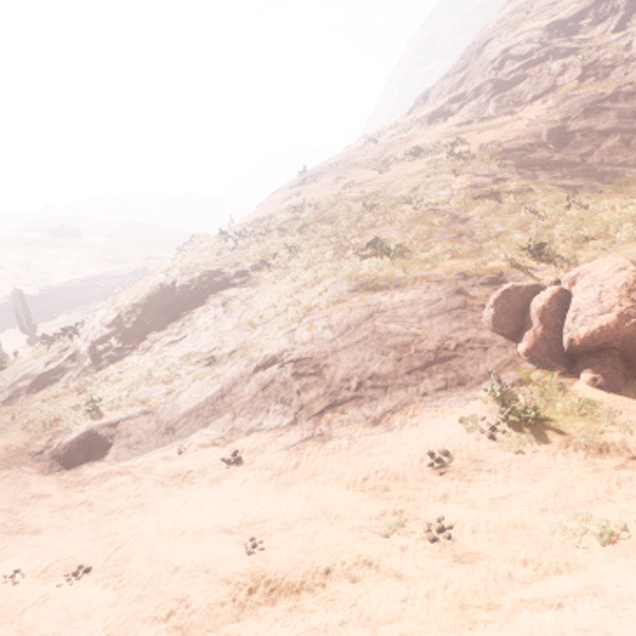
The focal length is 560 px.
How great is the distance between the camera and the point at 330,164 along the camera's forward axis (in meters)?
35.2

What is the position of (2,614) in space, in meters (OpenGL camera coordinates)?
(-5.89, -5.58, -10.36)

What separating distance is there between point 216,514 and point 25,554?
14.1 ft

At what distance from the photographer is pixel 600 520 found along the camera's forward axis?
9.55m

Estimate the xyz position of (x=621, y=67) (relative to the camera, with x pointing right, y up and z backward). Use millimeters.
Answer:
(17843, 14591, -32990)

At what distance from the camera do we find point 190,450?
52.2ft

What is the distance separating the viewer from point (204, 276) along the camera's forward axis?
22.8m

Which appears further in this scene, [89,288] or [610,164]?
[89,288]

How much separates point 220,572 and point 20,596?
4.06 m

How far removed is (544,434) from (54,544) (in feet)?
37.7

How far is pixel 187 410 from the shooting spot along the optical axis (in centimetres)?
1704

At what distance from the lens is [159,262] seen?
76.2 m

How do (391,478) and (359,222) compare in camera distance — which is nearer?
(391,478)

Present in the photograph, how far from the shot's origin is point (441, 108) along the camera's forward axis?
129ft

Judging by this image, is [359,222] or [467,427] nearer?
[467,427]

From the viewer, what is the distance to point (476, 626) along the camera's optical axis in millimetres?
7555

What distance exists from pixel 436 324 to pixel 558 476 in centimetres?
632

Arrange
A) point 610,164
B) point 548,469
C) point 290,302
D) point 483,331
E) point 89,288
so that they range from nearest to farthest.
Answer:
point 548,469, point 483,331, point 290,302, point 610,164, point 89,288

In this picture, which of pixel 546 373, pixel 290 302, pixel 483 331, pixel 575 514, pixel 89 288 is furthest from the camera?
pixel 89 288

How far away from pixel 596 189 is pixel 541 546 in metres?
19.8

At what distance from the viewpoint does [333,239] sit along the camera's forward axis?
75.5ft

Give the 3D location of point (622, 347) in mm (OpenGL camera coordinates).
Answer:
(7590, -770, -13502)

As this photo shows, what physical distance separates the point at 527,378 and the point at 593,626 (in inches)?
318
